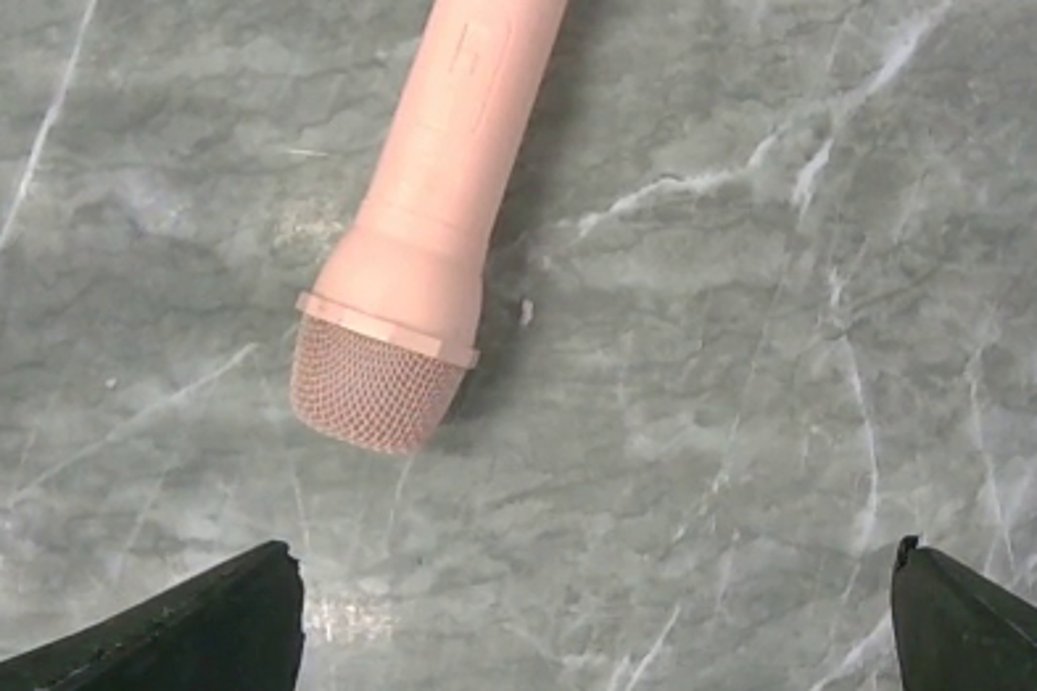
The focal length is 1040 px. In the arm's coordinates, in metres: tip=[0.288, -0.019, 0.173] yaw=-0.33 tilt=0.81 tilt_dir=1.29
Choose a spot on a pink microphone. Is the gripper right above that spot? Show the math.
Pink microphone: at (460, 130)
Spot straight below the gripper: (647, 464)
Offset right in the picture: about -0.047 m
Offset up in the picture: about 0.091 m
Picture right, in the arm's axes = (cos(yaw), sin(yaw)) = (cos(-0.33), sin(-0.33)) = (0.946, -0.324)
Picture up, in the arm's axes = (-sin(yaw), cos(yaw)) = (0.324, 0.946)
Move = offset right * picture right + offset up * picture up = -0.047 * (0.946, -0.324) + 0.091 * (0.324, 0.946) = (-0.015, 0.101) m
Goal = tip + move = (0.288, -0.019) + (-0.015, 0.101) = (0.273, 0.082) m
Length of the move = sqrt((-0.015)^2 + 0.101^2) = 0.102 m
Lined up (within 0.02 m)? 0.102 >= 0.02, so no
